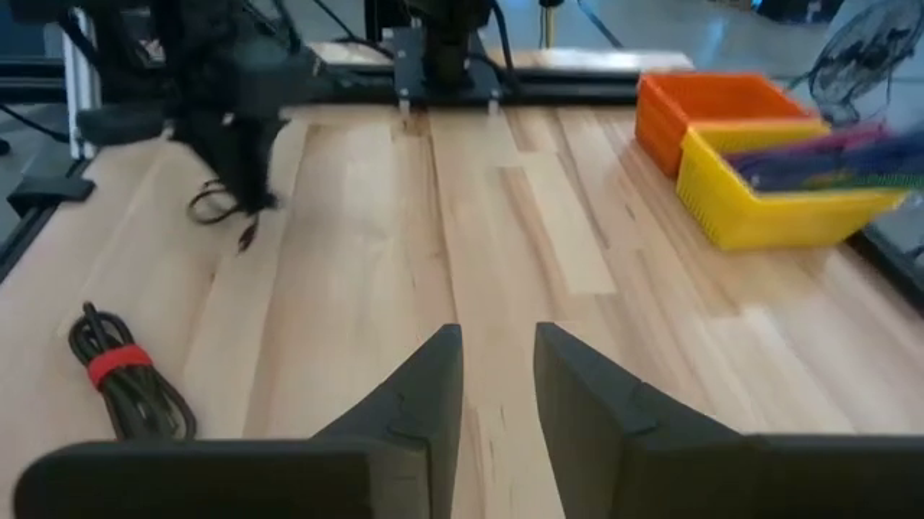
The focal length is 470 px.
distance from fingertips to the yellow basket near x=813, y=218: 412 millimeters
distance from fingertips to the red strap near x=120, y=358: 277 millimeters
